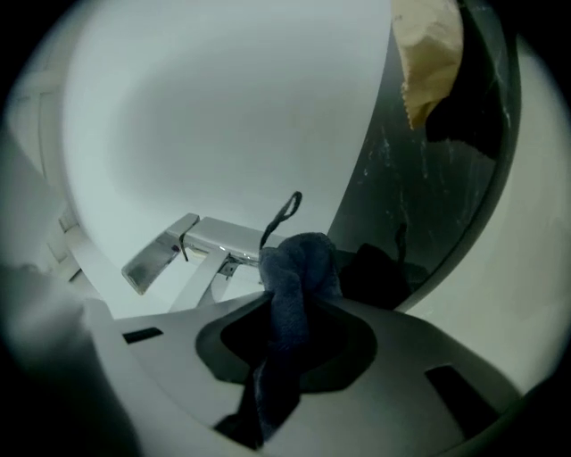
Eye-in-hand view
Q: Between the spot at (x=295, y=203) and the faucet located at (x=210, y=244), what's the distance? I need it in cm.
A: 11.0
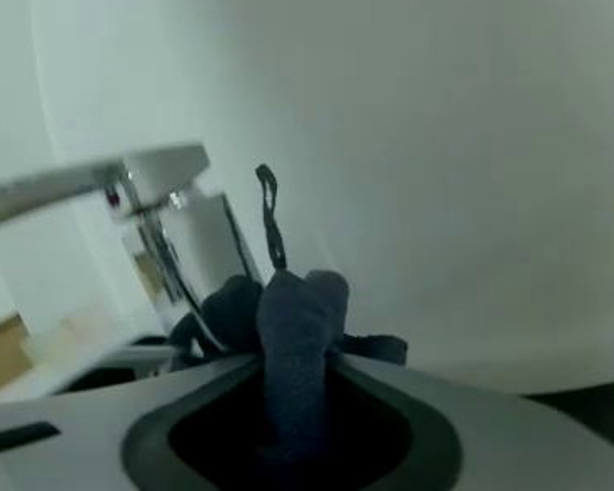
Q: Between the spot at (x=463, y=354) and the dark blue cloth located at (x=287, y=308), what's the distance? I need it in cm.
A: 11.8
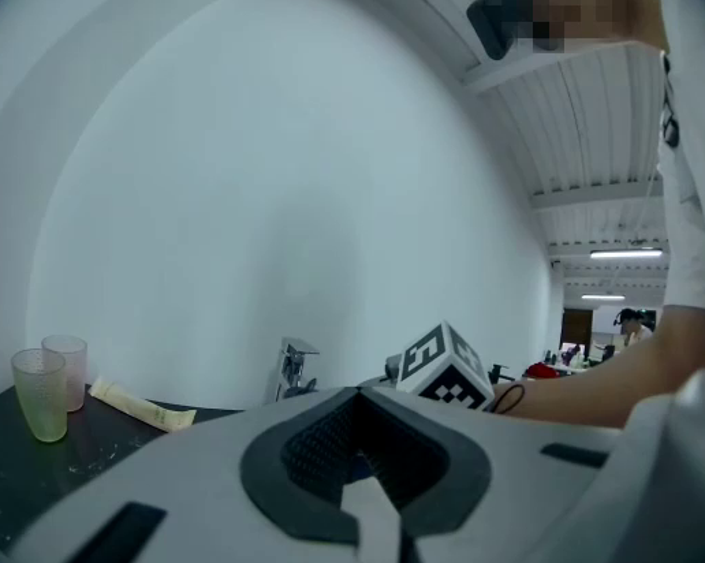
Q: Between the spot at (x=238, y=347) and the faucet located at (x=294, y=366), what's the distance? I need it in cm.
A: 12.9
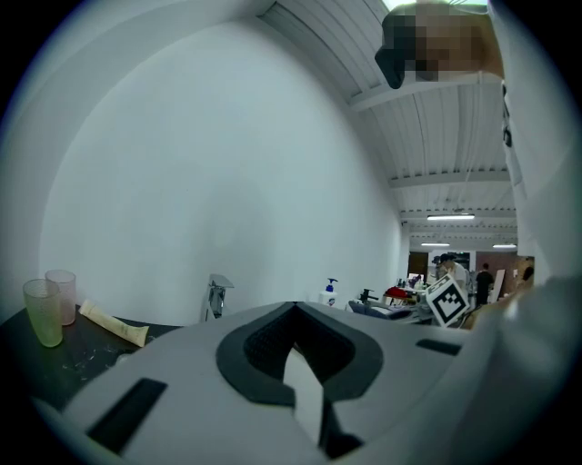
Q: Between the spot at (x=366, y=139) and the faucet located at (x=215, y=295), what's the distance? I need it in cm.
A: 215.4
